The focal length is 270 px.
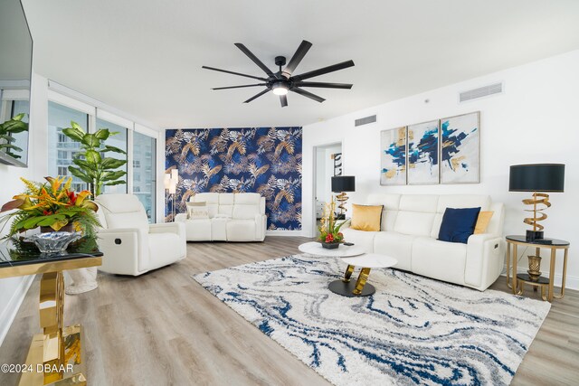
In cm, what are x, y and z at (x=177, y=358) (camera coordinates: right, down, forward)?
(-72, 106, 170)

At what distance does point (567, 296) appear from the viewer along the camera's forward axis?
273 centimetres

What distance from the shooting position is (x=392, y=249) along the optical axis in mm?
3537

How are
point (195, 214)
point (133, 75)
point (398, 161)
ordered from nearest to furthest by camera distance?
1. point (133, 75)
2. point (398, 161)
3. point (195, 214)

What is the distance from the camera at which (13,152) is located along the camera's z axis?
1749 millimetres

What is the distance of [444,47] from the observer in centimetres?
283

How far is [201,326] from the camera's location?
2.09 metres

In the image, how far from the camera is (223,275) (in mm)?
3307

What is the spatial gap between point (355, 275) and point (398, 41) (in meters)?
2.65

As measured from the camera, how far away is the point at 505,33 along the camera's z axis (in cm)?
258

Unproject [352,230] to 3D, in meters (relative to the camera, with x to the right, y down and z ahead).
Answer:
(0.97, 0.59, 4.08)

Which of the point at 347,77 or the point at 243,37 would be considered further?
the point at 347,77

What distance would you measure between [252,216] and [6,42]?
4.64m

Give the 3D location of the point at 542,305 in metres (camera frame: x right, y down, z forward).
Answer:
(2.37, 1.05, 2.48)

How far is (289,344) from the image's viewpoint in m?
1.83

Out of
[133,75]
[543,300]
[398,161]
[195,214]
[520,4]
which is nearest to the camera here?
[520,4]

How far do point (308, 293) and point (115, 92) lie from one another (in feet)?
13.9

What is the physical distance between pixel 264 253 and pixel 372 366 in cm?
305

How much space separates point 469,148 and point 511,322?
238 cm

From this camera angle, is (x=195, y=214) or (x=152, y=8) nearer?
(x=152, y=8)

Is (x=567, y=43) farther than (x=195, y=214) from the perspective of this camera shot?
No

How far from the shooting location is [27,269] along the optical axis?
3.75 ft

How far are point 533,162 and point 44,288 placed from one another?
15.3 ft
